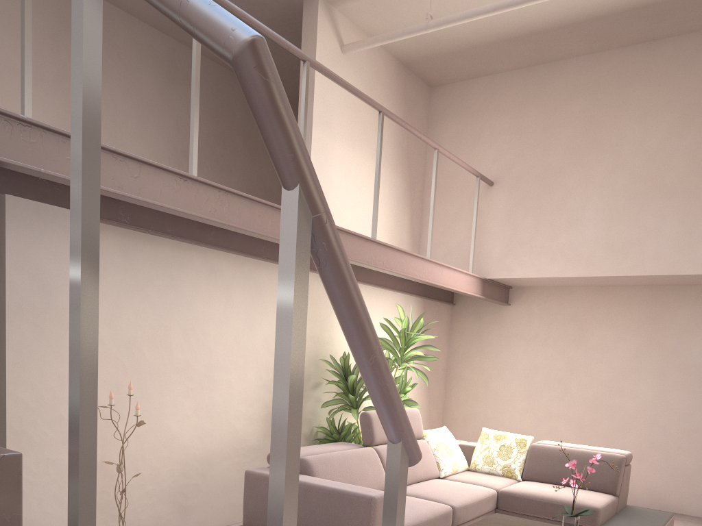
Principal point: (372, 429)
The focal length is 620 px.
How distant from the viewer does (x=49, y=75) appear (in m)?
5.04

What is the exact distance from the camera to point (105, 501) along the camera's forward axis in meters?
3.87

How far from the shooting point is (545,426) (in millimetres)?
6878

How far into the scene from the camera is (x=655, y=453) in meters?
6.26

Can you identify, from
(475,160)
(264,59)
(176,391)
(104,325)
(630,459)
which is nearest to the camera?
(264,59)

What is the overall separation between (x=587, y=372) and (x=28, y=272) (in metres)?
5.30

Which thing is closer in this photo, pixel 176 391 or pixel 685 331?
pixel 176 391

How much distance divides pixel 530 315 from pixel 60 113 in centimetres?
487

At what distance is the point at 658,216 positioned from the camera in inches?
217

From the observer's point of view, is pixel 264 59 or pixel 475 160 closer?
pixel 264 59

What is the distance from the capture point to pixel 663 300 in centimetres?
614

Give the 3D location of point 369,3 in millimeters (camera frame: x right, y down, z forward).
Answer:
(-24, -3528, 5144)

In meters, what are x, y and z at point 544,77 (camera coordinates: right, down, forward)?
(1.66, -3.39, 5.99)

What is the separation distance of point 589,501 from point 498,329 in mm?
3034

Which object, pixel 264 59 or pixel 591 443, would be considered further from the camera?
pixel 591 443

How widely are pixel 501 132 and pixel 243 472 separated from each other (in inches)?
169

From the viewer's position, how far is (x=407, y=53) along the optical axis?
19.5ft

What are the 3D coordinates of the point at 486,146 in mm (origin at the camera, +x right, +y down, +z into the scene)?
(1169, -2893, 6353)

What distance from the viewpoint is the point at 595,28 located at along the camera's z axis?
17.4 ft

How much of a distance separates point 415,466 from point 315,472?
46.8 inches

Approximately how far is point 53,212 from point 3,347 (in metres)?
0.75

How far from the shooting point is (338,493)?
3527 millimetres

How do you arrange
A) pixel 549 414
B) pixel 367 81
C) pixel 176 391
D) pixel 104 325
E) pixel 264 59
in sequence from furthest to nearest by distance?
pixel 549 414 > pixel 367 81 > pixel 176 391 > pixel 104 325 > pixel 264 59
